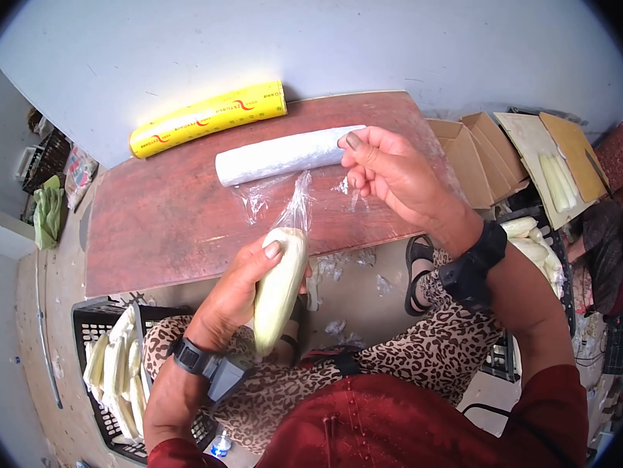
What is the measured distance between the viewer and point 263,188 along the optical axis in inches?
17.33

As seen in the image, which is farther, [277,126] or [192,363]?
[277,126]

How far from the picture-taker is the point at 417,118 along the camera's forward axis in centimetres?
51.6

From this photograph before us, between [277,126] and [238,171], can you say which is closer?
[238,171]

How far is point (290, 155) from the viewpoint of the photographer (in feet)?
1.398

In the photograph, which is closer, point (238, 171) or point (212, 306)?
point (212, 306)

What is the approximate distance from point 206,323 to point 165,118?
49.4 centimetres

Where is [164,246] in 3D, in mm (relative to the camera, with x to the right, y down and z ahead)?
(-315, 24, 445)

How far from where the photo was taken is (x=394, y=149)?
0.220m

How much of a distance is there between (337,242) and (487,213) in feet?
2.188

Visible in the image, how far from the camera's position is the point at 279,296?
0.804 feet

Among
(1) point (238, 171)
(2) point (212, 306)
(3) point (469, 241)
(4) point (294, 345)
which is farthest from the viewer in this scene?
(4) point (294, 345)

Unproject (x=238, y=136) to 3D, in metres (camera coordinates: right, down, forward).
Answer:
(-0.171, -0.231, 0.518)

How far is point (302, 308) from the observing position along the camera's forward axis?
2.175 ft

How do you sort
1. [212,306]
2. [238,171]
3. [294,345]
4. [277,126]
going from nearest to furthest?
[212,306] → [238,171] → [277,126] → [294,345]

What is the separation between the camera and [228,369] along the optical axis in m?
0.225

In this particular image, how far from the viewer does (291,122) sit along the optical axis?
1.713 ft

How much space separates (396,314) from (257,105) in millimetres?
666

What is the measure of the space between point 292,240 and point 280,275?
0.123ft

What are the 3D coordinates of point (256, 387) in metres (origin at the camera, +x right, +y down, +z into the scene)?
(-0.087, 0.243, 0.316)

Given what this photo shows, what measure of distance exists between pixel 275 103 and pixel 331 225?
294 millimetres

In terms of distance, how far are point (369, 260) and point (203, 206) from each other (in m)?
0.481

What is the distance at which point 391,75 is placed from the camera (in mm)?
524
